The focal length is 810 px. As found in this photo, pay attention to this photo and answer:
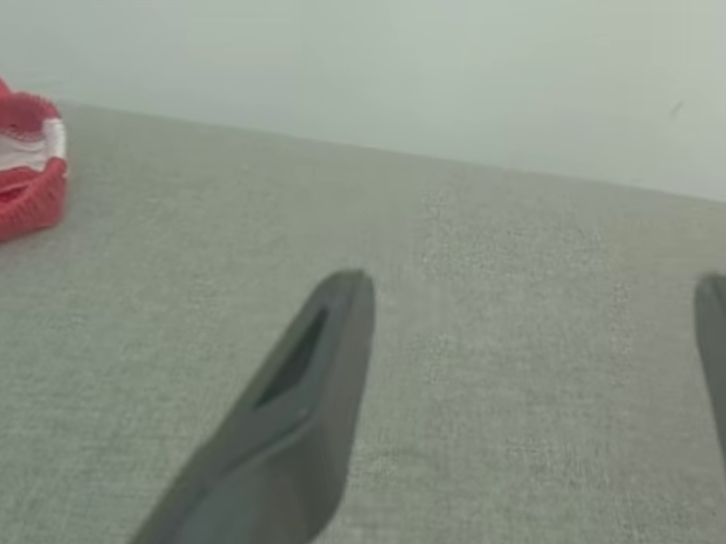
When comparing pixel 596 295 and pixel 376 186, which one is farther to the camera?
pixel 376 186

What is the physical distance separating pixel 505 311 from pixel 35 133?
0.204m

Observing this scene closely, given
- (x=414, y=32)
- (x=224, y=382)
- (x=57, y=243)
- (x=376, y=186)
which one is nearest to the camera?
(x=224, y=382)

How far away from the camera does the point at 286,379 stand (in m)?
0.093

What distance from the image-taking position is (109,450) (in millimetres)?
249

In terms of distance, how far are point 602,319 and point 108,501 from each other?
0.633 feet

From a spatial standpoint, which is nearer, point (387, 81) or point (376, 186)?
point (376, 186)

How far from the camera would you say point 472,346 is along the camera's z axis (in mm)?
299

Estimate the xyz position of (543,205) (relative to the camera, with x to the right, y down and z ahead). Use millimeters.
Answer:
(95, -35, 412)

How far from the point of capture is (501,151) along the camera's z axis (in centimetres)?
63.7

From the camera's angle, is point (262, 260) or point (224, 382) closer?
point (224, 382)

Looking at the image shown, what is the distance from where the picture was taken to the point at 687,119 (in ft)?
2.016

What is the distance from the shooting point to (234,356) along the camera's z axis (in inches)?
11.22

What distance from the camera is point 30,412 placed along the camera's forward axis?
0.260 meters

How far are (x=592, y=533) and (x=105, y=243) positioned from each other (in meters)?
0.219

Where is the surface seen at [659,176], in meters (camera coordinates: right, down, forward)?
(0.247, -0.081, 0.640)

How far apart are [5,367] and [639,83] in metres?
0.496

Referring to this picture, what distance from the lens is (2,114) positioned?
346mm

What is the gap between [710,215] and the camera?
1.427 feet

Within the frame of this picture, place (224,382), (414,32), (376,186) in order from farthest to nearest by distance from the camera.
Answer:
(414,32), (376,186), (224,382)

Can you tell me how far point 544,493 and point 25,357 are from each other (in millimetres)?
172

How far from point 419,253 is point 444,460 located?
0.398ft

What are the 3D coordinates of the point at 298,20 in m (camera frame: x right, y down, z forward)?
(-0.044, -0.183, 0.598)
